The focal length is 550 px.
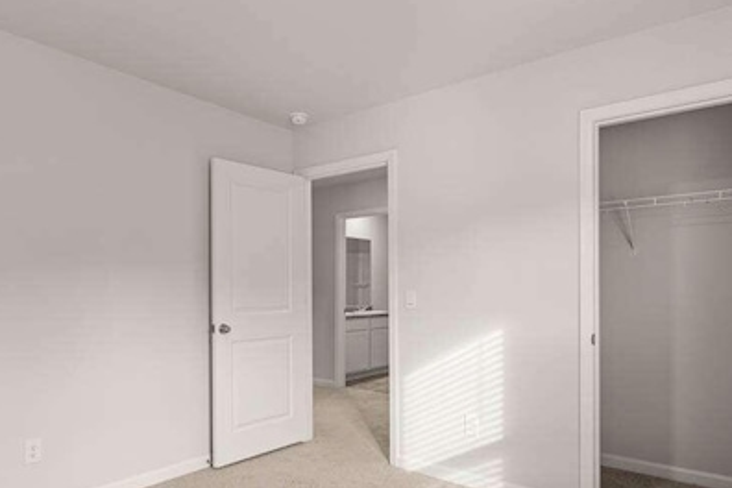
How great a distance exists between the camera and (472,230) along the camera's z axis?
10.7 ft

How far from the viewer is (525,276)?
120 inches

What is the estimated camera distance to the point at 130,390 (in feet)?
10.0

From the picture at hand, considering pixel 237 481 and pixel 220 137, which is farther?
pixel 220 137

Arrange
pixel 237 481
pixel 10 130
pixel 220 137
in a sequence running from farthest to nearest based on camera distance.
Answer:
pixel 220 137, pixel 237 481, pixel 10 130

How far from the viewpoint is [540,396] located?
9.65 feet

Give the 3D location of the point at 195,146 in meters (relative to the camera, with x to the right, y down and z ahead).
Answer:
(-1.11, -0.62, 3.58)

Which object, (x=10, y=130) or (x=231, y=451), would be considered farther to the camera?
(x=231, y=451)

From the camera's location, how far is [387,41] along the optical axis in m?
2.87

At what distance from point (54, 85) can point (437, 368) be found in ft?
8.70

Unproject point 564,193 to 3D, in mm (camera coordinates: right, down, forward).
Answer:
(1030, -252, 2942)

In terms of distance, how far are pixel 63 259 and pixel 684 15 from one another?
10.6ft

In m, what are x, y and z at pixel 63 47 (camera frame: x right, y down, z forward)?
(-1.56, -1.00, 2.87)

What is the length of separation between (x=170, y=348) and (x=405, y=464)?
5.47 feet

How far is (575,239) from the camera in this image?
9.46ft

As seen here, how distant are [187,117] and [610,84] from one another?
2454mm

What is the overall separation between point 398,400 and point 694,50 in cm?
243

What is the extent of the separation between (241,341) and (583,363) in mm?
2119

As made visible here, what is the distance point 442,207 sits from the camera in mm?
3399

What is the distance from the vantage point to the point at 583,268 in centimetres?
284

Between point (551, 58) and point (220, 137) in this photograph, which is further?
point (220, 137)

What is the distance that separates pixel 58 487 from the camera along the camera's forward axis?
269cm

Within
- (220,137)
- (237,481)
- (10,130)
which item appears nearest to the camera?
(10,130)
